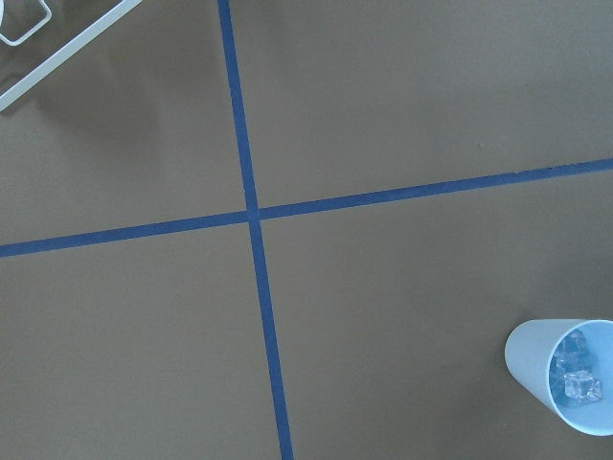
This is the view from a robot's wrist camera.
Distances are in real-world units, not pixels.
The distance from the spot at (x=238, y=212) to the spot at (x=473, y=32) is 26.4 centimetres.
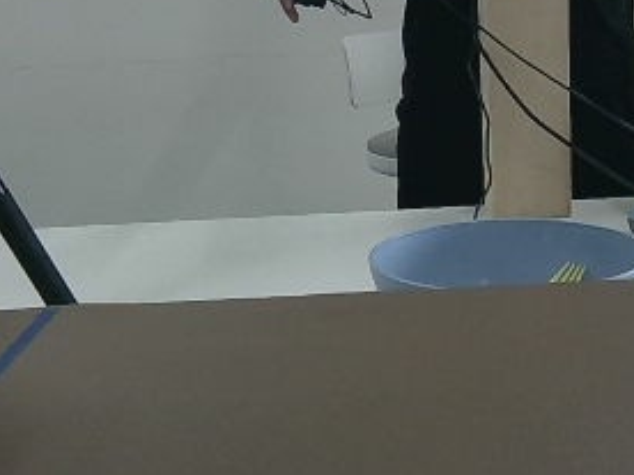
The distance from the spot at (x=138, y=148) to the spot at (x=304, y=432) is 210.0 centimetres.
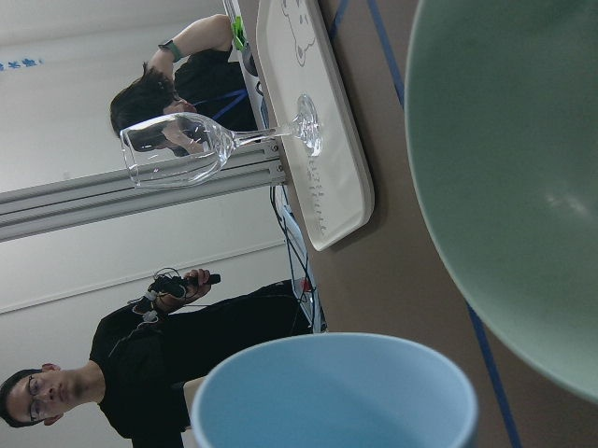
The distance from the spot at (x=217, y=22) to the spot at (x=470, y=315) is 135.8 centimetres.
